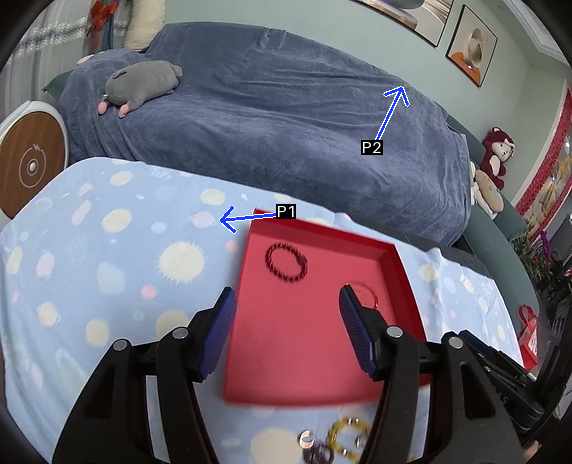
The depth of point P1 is 33.6 cm.
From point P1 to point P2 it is 150.6 cm.
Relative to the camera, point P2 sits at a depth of 110.2 cm.
